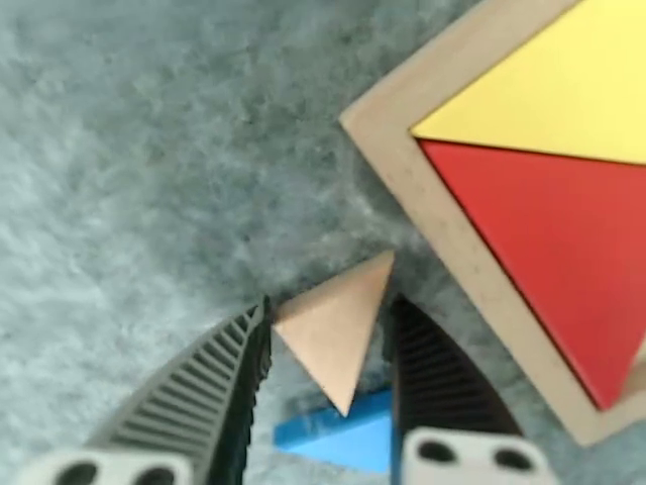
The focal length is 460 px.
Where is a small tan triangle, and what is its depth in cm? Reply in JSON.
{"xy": [335, 333], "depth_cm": 10.3}
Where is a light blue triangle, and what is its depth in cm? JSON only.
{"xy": [348, 438], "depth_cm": 11.7}
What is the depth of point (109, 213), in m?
0.096
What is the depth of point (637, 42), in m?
0.076
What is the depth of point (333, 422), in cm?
11.8
